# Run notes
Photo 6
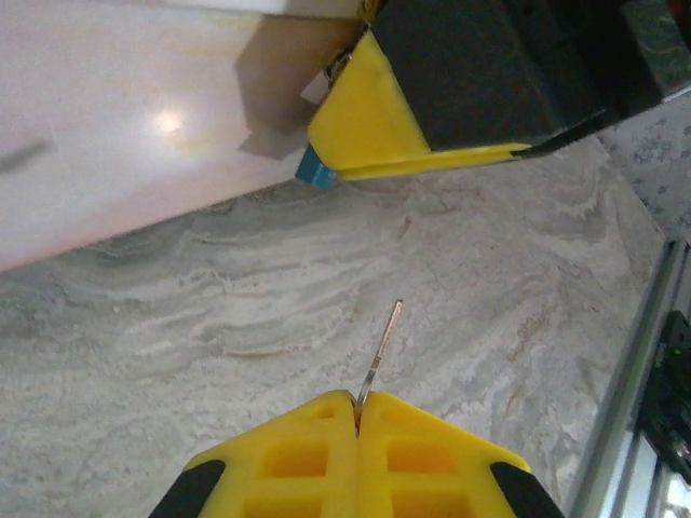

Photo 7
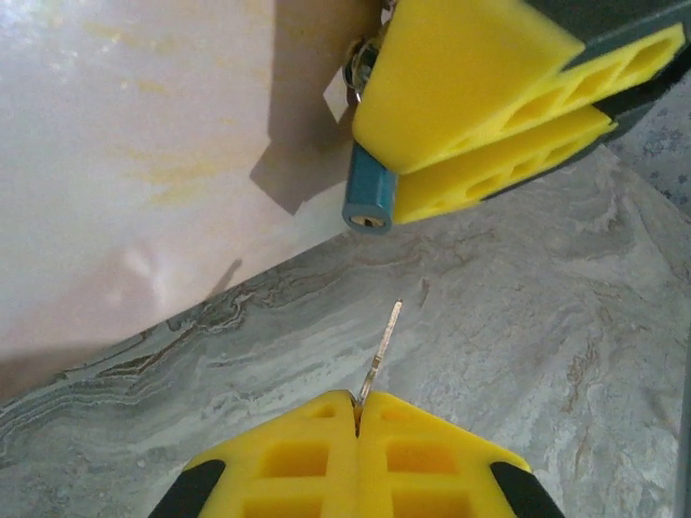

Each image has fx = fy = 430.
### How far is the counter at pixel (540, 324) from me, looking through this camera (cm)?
30.0 centimetres.

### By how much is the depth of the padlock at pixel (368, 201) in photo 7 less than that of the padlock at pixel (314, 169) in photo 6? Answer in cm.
5.1 centimetres.

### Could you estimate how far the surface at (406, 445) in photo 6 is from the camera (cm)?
7.1 centimetres.

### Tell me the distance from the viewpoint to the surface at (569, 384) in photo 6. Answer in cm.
31.2 centimetres.

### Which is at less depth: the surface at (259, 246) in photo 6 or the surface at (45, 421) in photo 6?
The surface at (45, 421) in photo 6.

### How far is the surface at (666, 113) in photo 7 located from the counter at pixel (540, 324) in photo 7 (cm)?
47.2 centimetres.

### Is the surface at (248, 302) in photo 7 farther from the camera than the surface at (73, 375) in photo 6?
Yes.

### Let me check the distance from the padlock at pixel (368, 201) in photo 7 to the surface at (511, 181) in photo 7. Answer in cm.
4.8 centimetres.

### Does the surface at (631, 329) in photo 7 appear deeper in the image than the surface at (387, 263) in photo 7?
Yes.

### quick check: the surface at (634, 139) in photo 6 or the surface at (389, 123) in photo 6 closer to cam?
The surface at (389, 123) in photo 6.

